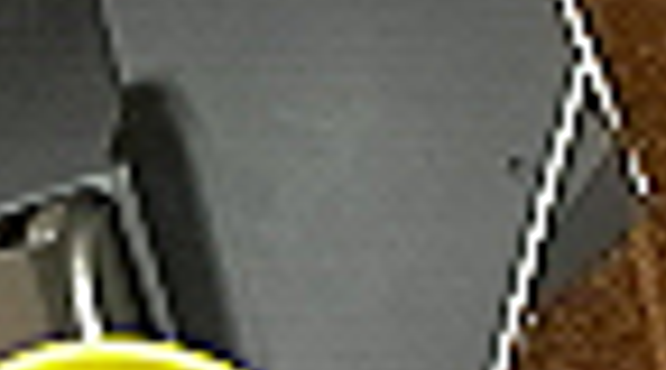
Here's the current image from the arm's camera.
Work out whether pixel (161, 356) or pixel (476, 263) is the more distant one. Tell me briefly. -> Pixel (476, 263).
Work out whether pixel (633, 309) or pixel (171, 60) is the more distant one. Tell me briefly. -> Pixel (633, 309).
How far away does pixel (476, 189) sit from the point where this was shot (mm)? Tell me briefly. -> Somewhere near 428 mm.
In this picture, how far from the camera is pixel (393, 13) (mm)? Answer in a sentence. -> It's 446 mm away.
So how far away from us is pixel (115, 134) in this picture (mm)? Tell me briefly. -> Roughly 469 mm from the viewpoint.
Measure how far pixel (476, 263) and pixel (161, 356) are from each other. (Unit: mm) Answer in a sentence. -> That's roughly 300 mm.
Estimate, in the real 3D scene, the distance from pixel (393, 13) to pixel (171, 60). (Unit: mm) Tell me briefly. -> Straight line: 124 mm.
